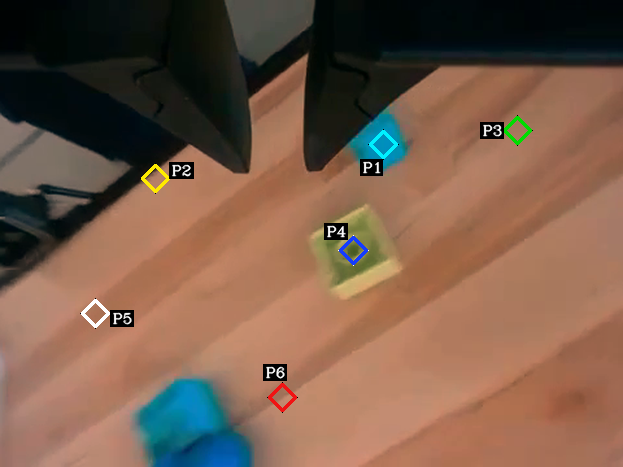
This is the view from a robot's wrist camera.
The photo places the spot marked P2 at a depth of 30.4 cm.
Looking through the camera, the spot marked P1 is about 21.1 cm away.
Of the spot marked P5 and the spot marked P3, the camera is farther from the spot marked P5.
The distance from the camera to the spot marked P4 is 20.1 cm.
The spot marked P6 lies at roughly 20.9 cm from the camera.
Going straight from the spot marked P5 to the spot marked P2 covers 10.1 cm.
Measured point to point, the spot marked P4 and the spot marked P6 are 8.1 cm apart.
